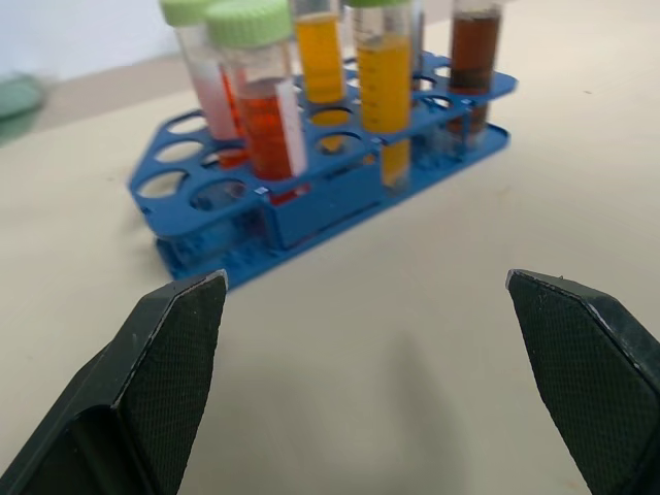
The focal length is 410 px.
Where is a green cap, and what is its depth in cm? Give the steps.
Position in the image: (237, 23)
Edges: (207, 24), (291, 24)
Apparent size = 291 − 207 = 84 px
True size ≈ 3.3 cm
Depth = focal length × true size ÷ apparent size = 410 × 3.3 ÷ 84 = 16.1 cm
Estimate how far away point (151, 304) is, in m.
0.073
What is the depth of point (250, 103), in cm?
18.3
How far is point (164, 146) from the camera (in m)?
0.254
